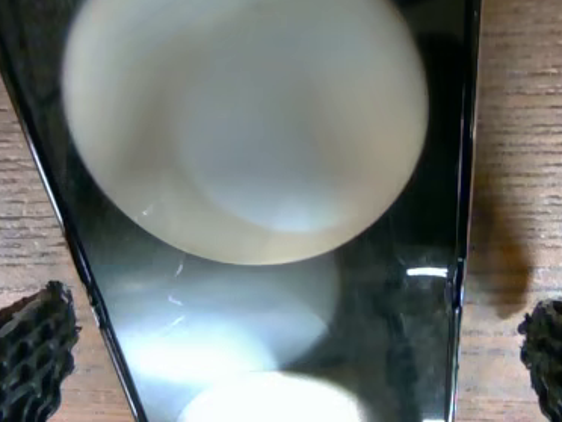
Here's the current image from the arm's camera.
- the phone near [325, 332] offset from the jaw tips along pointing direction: 5 mm
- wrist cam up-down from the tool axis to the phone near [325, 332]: 7 mm down
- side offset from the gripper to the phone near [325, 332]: 4 mm right
